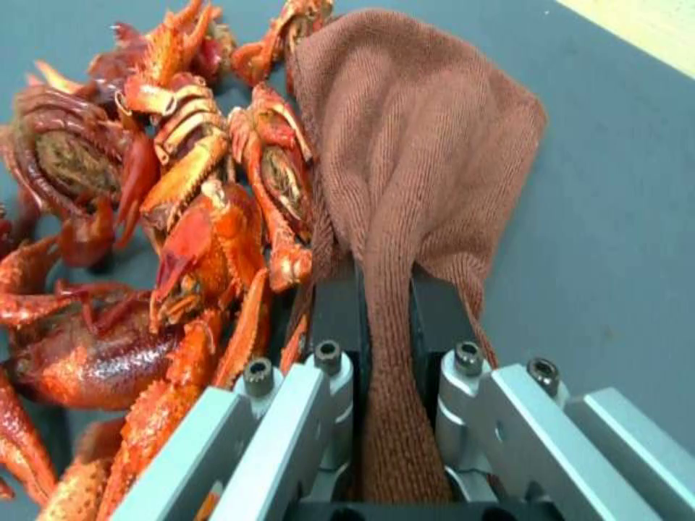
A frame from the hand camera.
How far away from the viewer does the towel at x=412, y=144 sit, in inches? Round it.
6 inches

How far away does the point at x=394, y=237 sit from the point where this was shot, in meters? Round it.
0.12 meters

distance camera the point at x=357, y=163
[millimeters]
150 millimeters

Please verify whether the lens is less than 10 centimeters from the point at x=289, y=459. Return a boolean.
true

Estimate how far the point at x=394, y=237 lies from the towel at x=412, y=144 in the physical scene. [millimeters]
41 millimeters

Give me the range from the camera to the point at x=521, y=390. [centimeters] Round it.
7 centimeters

